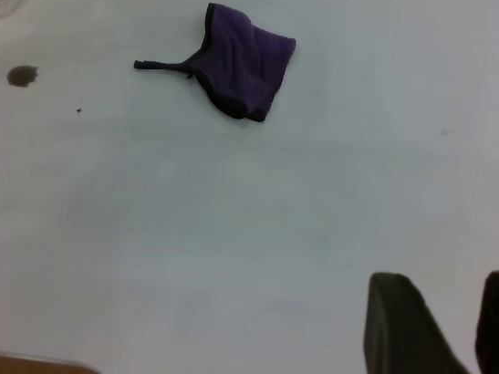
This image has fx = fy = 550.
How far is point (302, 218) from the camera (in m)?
0.522
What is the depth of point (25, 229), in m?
0.518
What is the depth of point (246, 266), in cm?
49.7
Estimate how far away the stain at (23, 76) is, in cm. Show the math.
Actual span ≈ 3.2 cm
Opposite edges: (6, 76), (36, 76)
Apparent span = 36 - 6 = 30 px
Distance from the camera = focal length × actual span / apparent span = 550 × 3.2 / 30 = 58.7 cm
